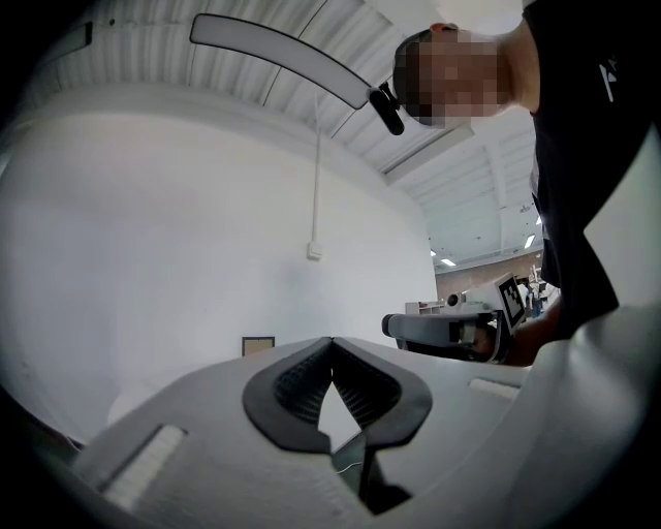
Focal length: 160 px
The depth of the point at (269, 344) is 23.5 in.
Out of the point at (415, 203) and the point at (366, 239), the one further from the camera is the point at (415, 203).
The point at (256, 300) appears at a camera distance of 24.1 in.
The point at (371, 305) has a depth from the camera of 40.5 in.
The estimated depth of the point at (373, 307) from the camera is 40.9 in.
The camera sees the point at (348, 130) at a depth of 44.0 in.
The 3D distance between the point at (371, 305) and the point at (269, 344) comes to 27.3 in.
